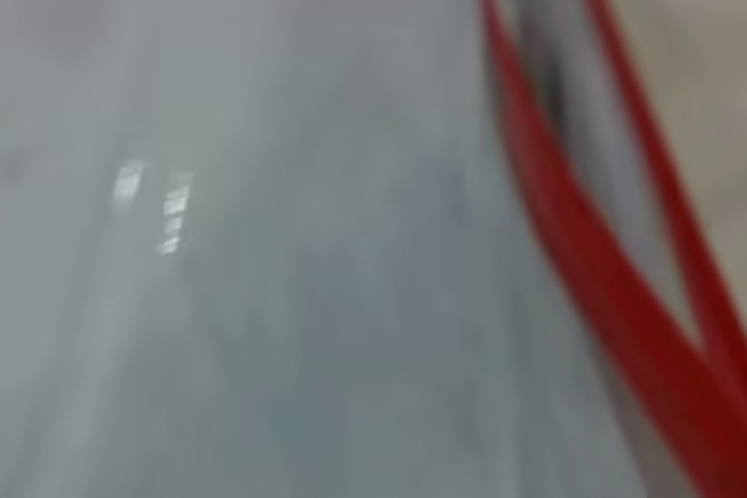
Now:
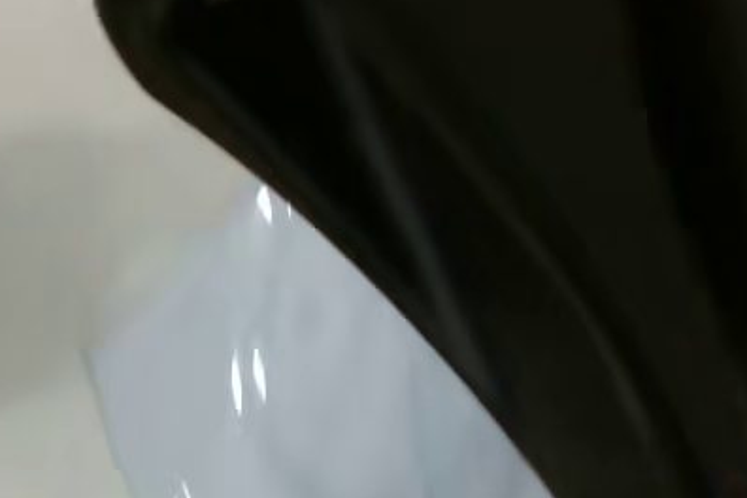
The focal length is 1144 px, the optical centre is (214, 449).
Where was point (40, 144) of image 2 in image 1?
out of view
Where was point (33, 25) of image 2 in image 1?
out of view
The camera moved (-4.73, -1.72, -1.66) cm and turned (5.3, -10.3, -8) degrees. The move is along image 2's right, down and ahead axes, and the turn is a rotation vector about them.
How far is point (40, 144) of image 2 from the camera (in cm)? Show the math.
In image 1: out of view, so can't triangulate
Estimated depth ≈ 44.5 cm
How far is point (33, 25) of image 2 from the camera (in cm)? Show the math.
In image 1: out of view, so can't triangulate
Estimated depth ≈ 47.0 cm
